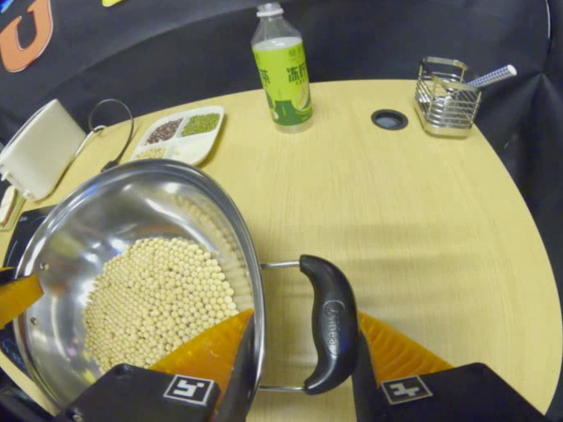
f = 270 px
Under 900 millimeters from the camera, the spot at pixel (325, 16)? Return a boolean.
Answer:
True
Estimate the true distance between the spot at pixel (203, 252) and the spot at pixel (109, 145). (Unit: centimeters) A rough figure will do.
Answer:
46 centimeters.
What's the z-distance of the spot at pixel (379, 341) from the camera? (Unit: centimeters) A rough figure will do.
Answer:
10 centimeters.
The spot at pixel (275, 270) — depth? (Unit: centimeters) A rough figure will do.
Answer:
25 centimeters.
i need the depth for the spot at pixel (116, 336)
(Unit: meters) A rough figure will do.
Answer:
0.18 meters.
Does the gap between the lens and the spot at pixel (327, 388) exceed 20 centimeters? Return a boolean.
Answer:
False
